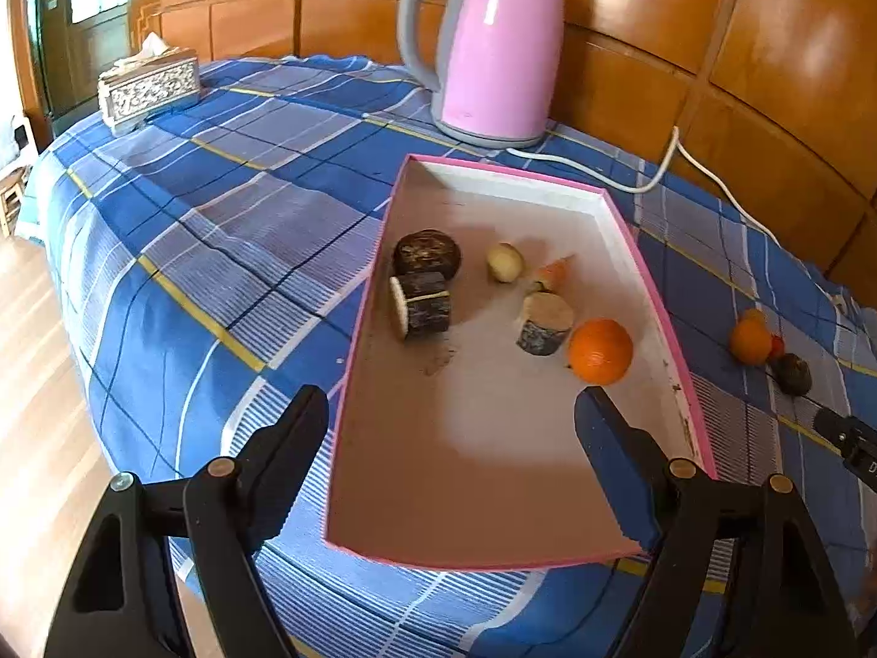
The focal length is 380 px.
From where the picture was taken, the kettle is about 33 centimetres away.
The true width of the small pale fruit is 3 centimetres.
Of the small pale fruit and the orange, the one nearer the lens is the orange.
